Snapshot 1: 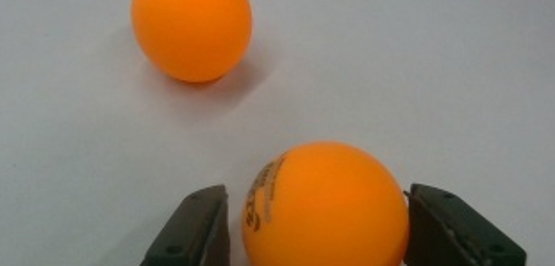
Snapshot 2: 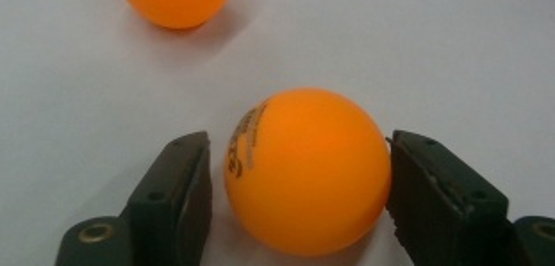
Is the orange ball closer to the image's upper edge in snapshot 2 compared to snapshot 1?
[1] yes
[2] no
1

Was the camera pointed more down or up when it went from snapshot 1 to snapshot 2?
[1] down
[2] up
1

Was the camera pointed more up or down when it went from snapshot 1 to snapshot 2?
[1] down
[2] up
1

